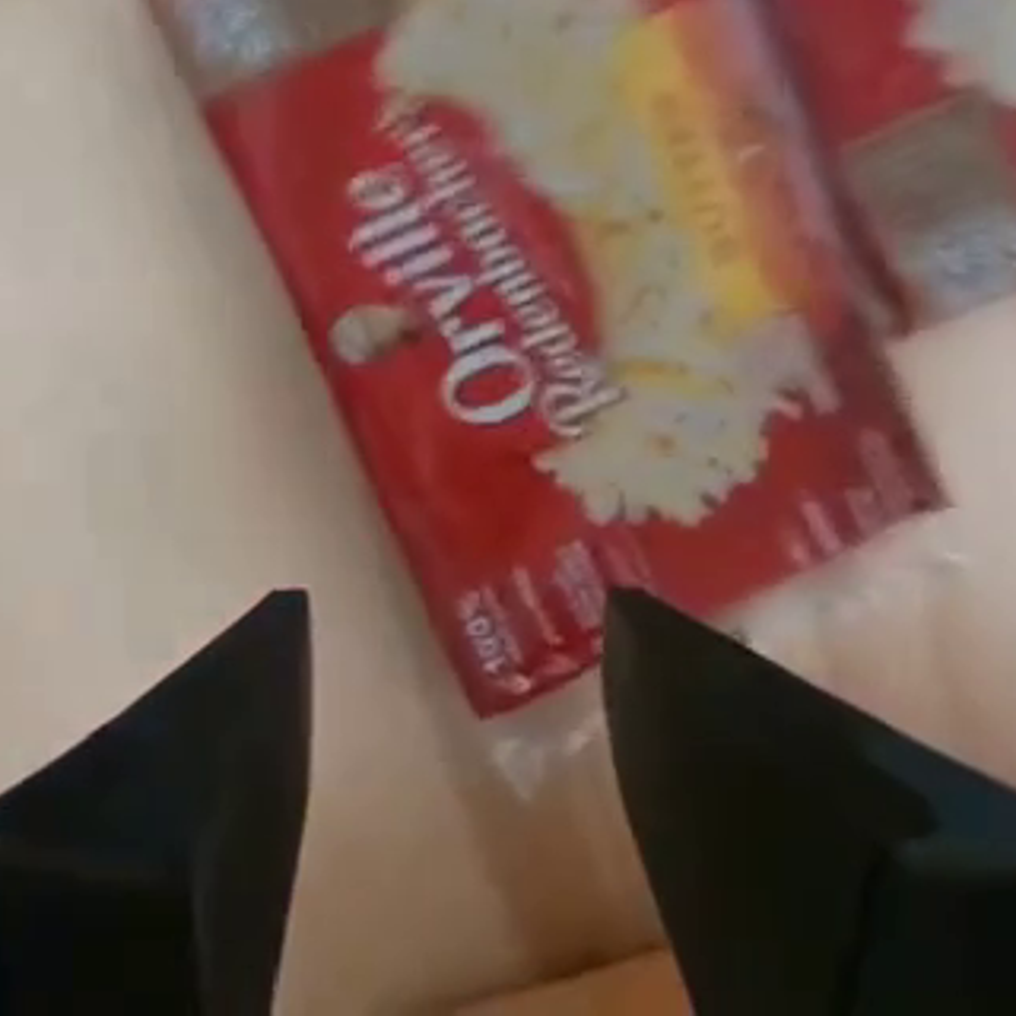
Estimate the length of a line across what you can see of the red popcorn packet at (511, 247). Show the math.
True size ≈ 10.5 cm
Opposite edges: (310, 340), (794, 117)
Apparent size = √((794 − 310)² + (340 − 117)²) = 533 px
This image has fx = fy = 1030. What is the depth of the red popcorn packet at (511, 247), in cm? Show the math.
Depth = focal length × true size ÷ apparent size = 1030 × 10.5 ÷ 533 = 20.3 cm
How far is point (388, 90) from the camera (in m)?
0.200
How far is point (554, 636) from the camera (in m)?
0.209
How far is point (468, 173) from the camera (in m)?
0.201
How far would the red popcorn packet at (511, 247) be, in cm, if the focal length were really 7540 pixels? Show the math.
Depth = focal length × true size ÷ apparent size = 7540 × 10.5 ÷ 533 = 148.5 cm
